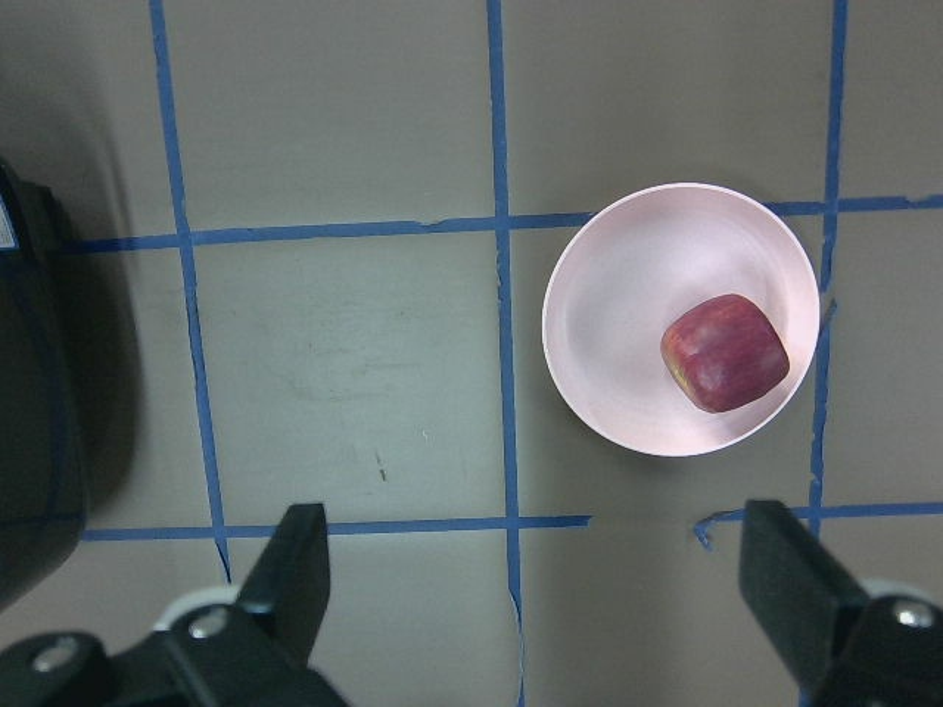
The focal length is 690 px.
If the robot turns its camera a little to the right, does the apple move toward the middle of the view?
Yes.
If the gripper moved left, as seen from its wrist camera, would that carry it toward the apple?
No.
